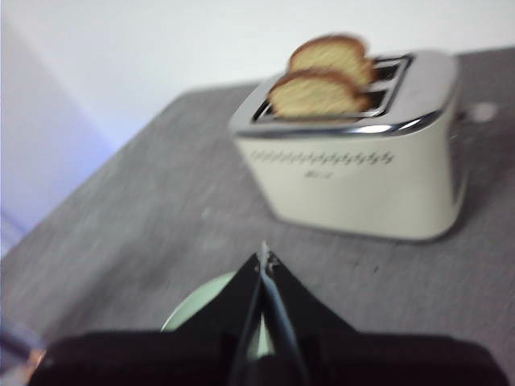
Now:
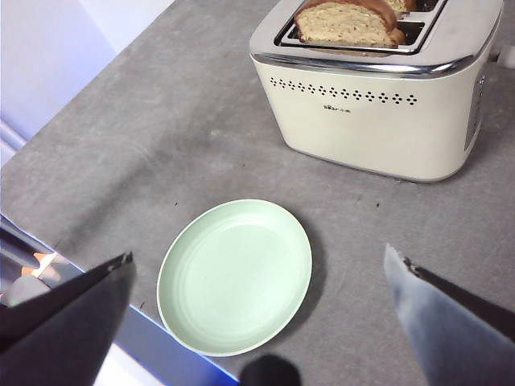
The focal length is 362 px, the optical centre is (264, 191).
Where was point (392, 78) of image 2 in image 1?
[365, 139]
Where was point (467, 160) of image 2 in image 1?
[460, 217]
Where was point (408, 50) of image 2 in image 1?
[375, 113]
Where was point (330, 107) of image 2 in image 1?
[311, 174]
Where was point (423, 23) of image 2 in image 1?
[386, 90]
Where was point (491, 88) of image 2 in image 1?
[470, 148]
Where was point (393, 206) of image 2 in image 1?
[391, 269]
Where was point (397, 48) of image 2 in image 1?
[365, 112]
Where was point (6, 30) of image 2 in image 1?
[12, 137]
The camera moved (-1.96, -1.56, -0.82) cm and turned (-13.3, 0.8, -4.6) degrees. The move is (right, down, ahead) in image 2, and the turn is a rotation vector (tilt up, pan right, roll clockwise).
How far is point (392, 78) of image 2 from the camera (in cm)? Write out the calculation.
In image 1: (365, 139)
Lens distortion: small
Without the rotation = (365, 139) rotated by (13.3, -0.8, 4.6) degrees = (373, 58)
Parallax in y = 58 - 78 = -20 px
Pixels from centre = 58 - 191 = -133 px
Depth = (focal length · move down - pixels from centre · move ahead) / parallax = (362 · (-1.56) - (-133) · (-0.82)) / (-20) = (-564.72 - 109.06) / (-20) = -673.78 / (-20) = 33.7 cm
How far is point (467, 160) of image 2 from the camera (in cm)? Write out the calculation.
In image 1: (460, 217)
Lens distortion: small
Without the rotation = (460, 217) rotated by (13.3, -0.8, 4.6) degrees = (455, 148)
Parallax in x = 455 - 467 = -12 px
Pixels from centre = 455 - 264 = 191 px
Depth = (focal length · move right - pixels from centre · move ahead) / parallax = (362 · (-1.96) - 191 · (-0.82)) / (-12) = (-709.52 - (-156.62)) / (-12) = -552.9 / (-12) = 46.1 cm
